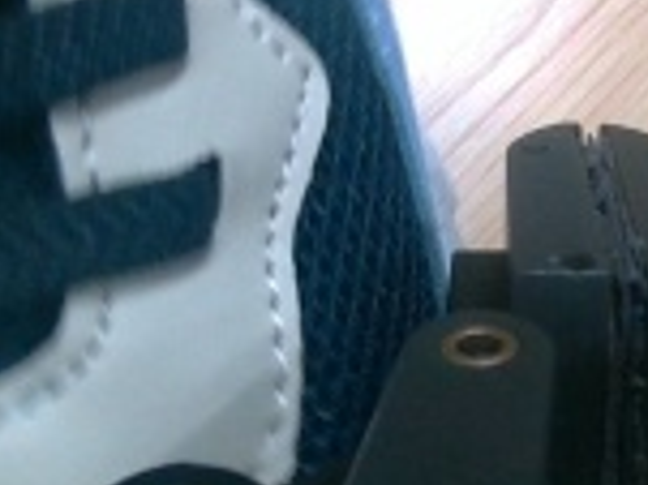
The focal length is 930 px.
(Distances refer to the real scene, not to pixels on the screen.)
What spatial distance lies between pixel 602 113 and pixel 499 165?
1.9 centimetres

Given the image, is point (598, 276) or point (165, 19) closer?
point (598, 276)

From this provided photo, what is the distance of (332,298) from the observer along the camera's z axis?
0.11m

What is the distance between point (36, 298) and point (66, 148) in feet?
0.06

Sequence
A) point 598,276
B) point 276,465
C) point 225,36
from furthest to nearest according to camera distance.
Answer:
point 225,36, point 276,465, point 598,276

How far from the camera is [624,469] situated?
0.08 metres

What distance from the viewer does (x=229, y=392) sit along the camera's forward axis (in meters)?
0.11

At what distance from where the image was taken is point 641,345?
7.8 centimetres

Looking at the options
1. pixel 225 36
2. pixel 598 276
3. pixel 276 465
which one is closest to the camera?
pixel 598 276

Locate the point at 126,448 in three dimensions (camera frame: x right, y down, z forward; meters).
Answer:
(-0.020, 0.022, 0.108)

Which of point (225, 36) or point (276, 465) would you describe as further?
point (225, 36)

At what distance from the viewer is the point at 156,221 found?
11.6 cm

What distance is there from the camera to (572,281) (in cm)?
7.9

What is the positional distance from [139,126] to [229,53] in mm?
15

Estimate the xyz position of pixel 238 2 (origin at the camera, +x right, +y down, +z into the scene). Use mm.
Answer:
(-11, -32, 129)

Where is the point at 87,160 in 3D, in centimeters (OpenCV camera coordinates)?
(-2.7, -1.0, 11.8)

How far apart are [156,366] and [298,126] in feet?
0.11

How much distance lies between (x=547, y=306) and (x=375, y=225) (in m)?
0.04

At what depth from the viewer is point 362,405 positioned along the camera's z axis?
0.350 feet

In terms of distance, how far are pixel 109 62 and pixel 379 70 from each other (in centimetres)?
3.4

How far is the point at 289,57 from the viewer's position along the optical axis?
0.407 ft

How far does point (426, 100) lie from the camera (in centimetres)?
13.9
